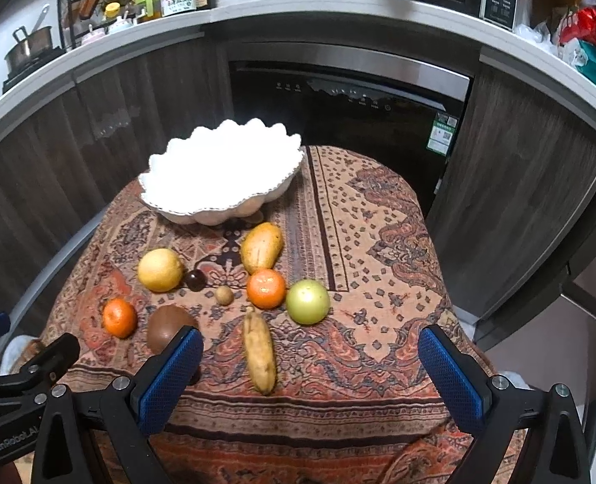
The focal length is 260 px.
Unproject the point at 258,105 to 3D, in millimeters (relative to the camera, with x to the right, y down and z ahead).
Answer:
(-111, -372, 637)

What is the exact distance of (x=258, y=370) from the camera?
226 mm

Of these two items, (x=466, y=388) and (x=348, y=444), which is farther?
(x=348, y=444)

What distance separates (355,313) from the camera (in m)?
0.29

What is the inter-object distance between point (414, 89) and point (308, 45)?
0.791ft

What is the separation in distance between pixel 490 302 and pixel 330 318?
0.63 meters

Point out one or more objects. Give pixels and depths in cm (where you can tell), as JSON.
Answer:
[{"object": "pale worktop", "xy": [348, 7]}, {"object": "built-in dishwasher", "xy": [348, 102], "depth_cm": 49.9}, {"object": "white bowl", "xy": [221, 170], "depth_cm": 48.2}, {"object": "patterned cloth", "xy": [370, 234], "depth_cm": 37.2}, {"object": "pot", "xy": [26, 50]}]

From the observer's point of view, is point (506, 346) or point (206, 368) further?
point (506, 346)

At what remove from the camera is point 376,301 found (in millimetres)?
299

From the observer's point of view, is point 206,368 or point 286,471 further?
point 206,368

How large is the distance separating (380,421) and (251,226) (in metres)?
0.31

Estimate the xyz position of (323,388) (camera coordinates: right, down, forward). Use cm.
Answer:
(2.5, 14.8, 23.3)

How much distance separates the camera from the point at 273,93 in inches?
22.98

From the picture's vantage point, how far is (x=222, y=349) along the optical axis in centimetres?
26.3

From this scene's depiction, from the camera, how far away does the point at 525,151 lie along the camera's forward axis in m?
0.33

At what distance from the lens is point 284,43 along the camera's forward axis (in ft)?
1.53

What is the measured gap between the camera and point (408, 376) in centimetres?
23.4

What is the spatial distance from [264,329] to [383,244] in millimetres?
205
